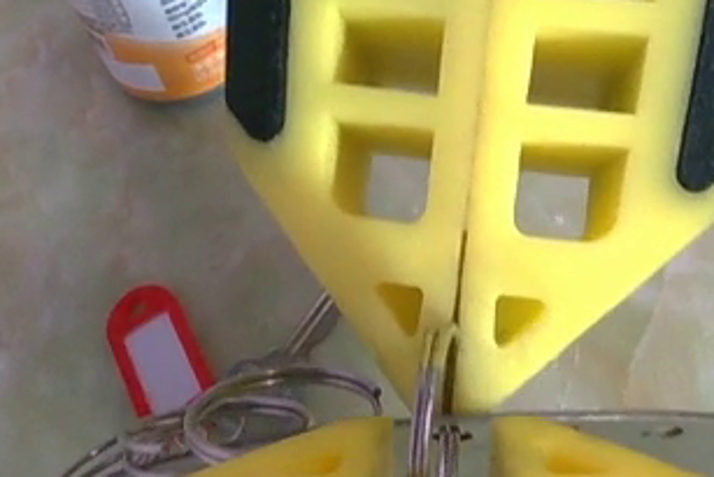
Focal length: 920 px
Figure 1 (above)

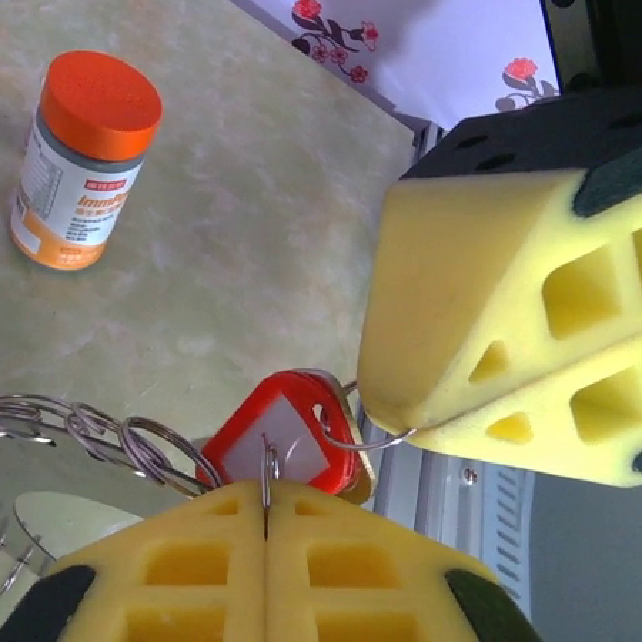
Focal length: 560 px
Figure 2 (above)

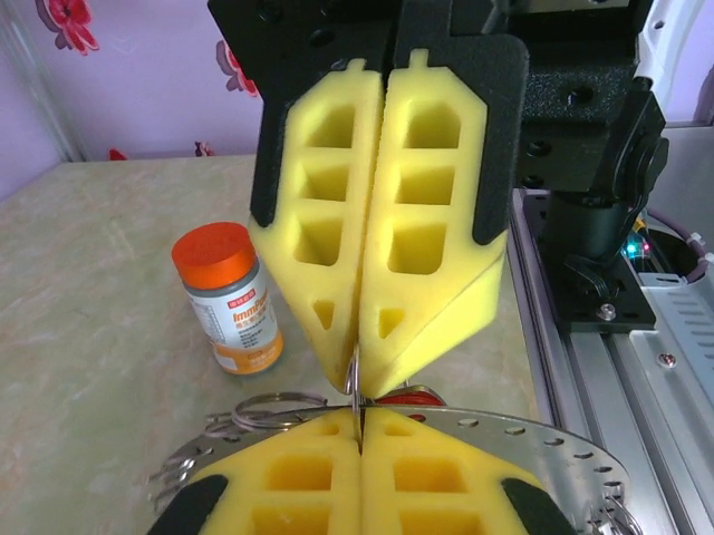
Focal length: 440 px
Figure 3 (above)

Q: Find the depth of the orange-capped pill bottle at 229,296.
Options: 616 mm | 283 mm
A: 283 mm
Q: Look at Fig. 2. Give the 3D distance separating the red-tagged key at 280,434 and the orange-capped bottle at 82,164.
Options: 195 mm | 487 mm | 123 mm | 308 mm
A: 195 mm
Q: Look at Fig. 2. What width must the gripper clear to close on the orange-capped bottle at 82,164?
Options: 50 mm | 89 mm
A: 50 mm
